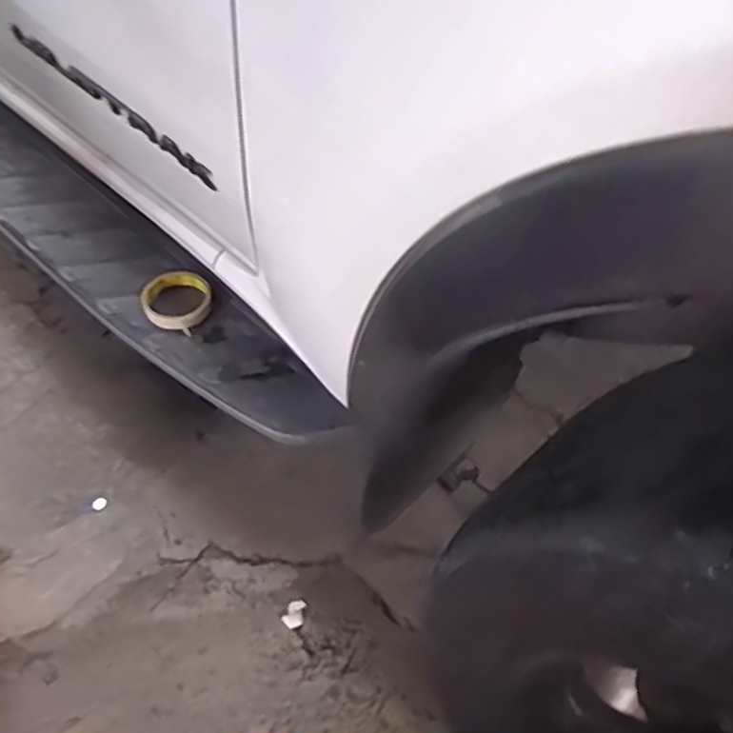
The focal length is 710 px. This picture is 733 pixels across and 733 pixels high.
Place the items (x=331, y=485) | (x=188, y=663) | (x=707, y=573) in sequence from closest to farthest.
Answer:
1. (x=707, y=573)
2. (x=188, y=663)
3. (x=331, y=485)

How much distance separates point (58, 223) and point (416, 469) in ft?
2.203

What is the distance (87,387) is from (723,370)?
3.808 feet

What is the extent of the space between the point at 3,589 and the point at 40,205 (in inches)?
22.74

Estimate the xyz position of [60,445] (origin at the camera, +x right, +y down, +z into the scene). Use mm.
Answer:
(-531, 138, 1269)

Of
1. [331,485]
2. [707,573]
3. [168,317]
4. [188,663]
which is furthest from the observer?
[331,485]

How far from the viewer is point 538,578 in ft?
1.593

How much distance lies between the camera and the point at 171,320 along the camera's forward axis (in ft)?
3.040

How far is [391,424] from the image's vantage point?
69.2cm

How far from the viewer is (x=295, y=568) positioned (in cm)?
111.7

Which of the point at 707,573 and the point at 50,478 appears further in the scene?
the point at 50,478

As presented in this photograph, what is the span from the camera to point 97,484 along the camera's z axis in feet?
4.036

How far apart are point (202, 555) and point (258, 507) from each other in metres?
0.114

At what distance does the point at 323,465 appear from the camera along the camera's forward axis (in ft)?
3.870

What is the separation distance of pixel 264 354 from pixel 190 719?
516mm

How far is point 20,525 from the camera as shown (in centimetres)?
116.7

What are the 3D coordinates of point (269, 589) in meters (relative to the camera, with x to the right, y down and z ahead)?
(-0.149, 0.346, 1.093)

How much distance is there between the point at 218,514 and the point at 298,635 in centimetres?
25.3

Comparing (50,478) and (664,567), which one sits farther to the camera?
(50,478)

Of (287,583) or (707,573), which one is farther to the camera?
(287,583)

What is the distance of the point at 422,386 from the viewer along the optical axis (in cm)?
66.3

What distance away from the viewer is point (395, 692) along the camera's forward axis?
0.982 metres

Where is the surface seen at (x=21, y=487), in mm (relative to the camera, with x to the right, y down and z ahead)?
(-571, 203, 1212)
